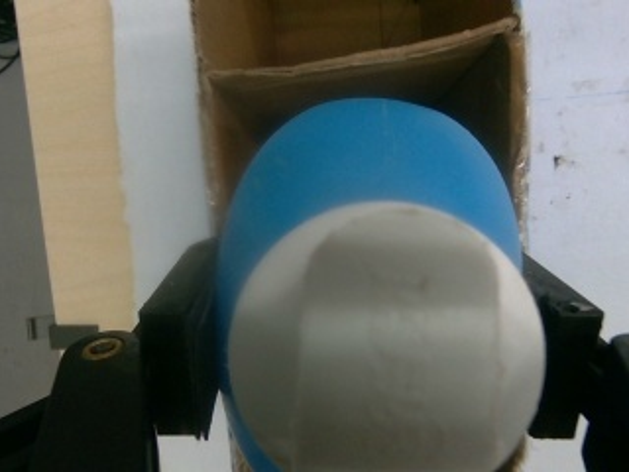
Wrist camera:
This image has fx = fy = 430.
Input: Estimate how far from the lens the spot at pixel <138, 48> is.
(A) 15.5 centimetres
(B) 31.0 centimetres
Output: B
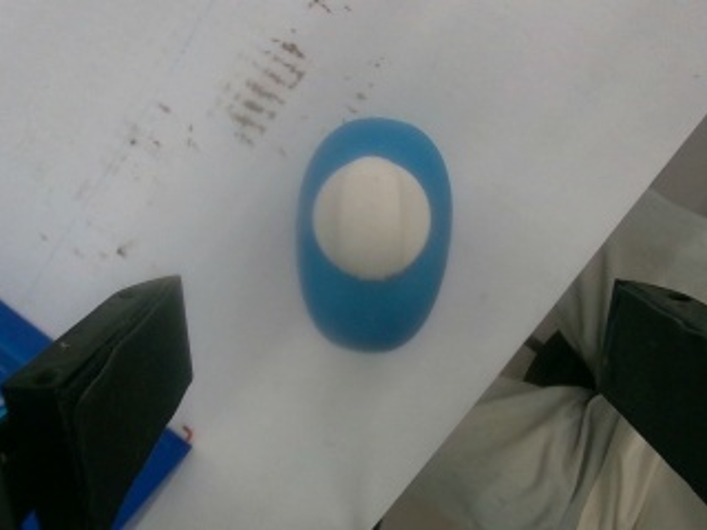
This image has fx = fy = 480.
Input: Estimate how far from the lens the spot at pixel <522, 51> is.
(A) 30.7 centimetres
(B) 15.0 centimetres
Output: A
